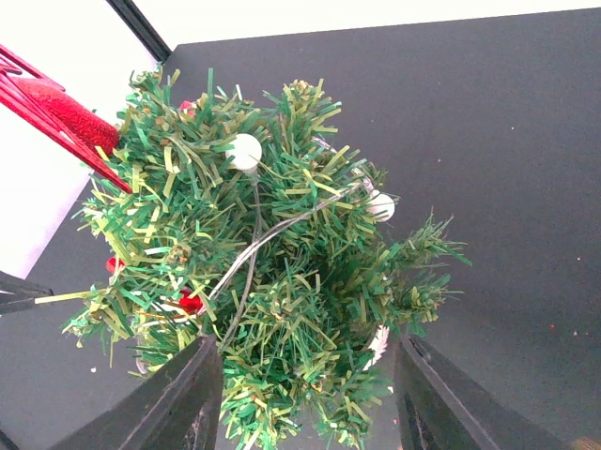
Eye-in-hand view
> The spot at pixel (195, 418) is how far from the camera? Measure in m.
0.079 meters, roughly.
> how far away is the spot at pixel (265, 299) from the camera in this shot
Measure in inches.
I'd say 5.6 inches.
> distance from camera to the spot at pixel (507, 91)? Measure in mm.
417 millimeters.
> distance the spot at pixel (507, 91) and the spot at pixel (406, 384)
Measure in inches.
approx 17.3 inches
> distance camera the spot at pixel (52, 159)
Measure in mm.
That's 655 millimeters.
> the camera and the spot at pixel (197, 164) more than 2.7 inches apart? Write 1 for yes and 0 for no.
1
